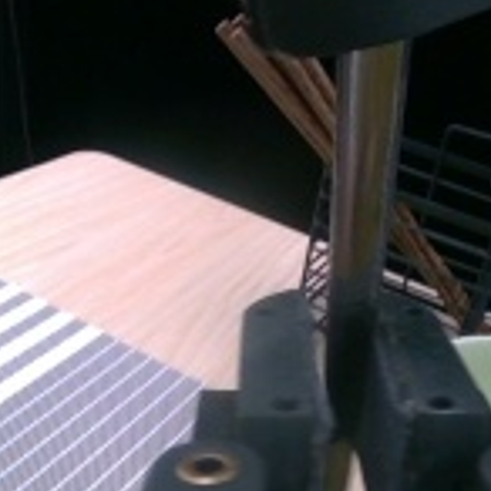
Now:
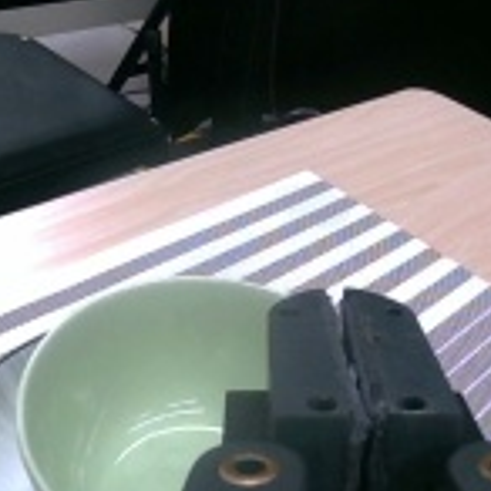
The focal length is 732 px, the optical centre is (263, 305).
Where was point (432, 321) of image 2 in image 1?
[29, 376]
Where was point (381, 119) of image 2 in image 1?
[35, 185]
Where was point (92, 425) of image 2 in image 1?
out of view
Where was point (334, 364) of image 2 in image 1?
on the gripper
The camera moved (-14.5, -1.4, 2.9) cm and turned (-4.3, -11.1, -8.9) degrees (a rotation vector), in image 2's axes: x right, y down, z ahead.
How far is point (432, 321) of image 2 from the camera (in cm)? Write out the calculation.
Match in image 1: (29, 376)
Lens distortion: small
With the camera's turn undone = (29, 376) rotated by (4.3, 11.1, 8.9) degrees = (174, 294)
Disparity in x = 174 − 432 = -258 px
Pixels from centre = 174 − 263 = -89 px
Depth = (focal length × move right − pixels from centre × move ahead) ÷ disparity = (732 × (-14.5) − (-89) × 2.9) ÷ (-258) = (-10614 − (-258.1)) ÷ (-258) = -10355.9 ÷ (-258) = 40.1 cm
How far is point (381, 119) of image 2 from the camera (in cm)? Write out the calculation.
Match in image 1: (35, 185)
Lens distortion: small
With the camera's turn undone = (35, 185) rotated by (4.3, 11.1, 8.9) degrees = (205, 111)
Disparity in x = 205 − 381 = -176 px
Pixels from centre = 205 − 263 = -58 px
Depth = (focal length × move right − pixels from centre × move ahead) ÷ disparity = (732 × (-14.5) − (-58) × 2.9) ÷ (-176) = (-10614 − (-168.2)) ÷ (-176) = -10445.8 ÷ (-176) = 59.4 cm
